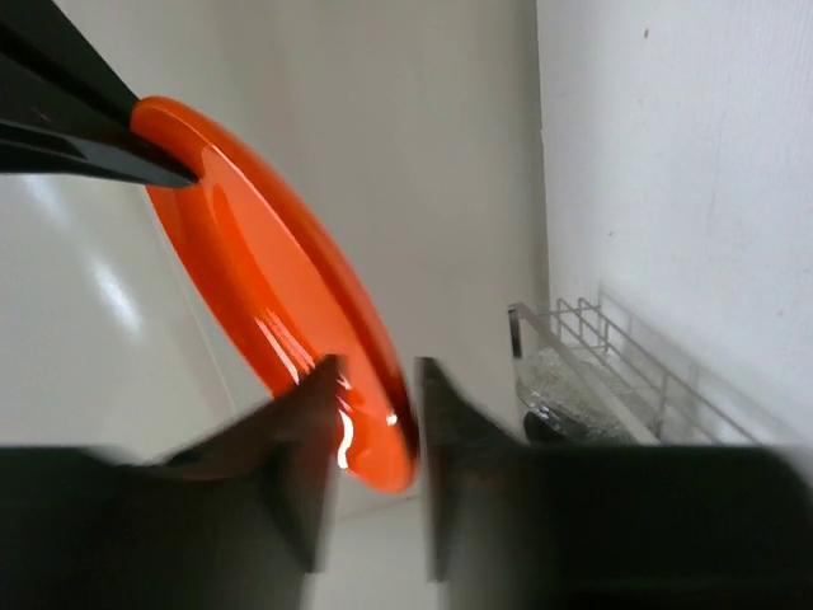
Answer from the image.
Question: Which way should someone move the orange-red plate located at (226, 228) so it appears centred left-to-right in the photo, with the camera unchanged?
Answer: right

Question: Can you tell me if the dish rack located at (586, 369) is right or left of the orange-red plate located at (226, 228) in this shot?
Answer: right

Question: Up or down in the image: which way must the orange-red plate located at (226, 228) move to reach the dish rack located at (586, 369)?
Answer: down

Question: What depth direction, closer to the camera or farther from it, takes the dish rack located at (586, 369) to the orange-red plate located at (226, 228)?
Answer: closer

